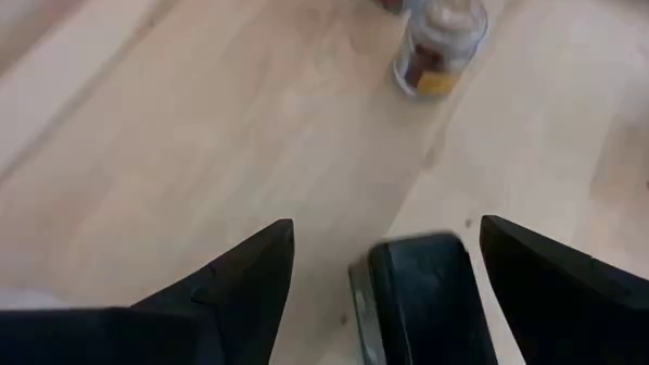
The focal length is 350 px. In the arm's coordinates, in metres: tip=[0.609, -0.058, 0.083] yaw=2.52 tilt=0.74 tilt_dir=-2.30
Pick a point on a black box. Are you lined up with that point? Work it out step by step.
Black box: at (418, 292)
Spot straight below the gripper: (354, 262)
Error right in the image: about 0.009 m
Error up in the image: about -0.018 m
Image right, in the arm's axes = (cos(yaw), sin(yaw)) = (cos(2.52), sin(2.52)) = (-0.813, 0.582)
Image up, in the arm's axes = (-sin(yaw), cos(yaw)) = (-0.582, -0.813)
Move = error right * image right + error up * image up = 0.009 * (-0.813, 0.582) + (-0.018) * (-0.582, -0.813) = (0.003, 0.020) m
Goal = tip + move = (0.609, -0.058) + (0.003, 0.020) = (0.612, -0.038) m
Distance to move = sqrt(0.003^2 + 0.020^2) = 0.02022 m
Lined up (within 0.02 m)? 0.02022 >= 0.02, so no
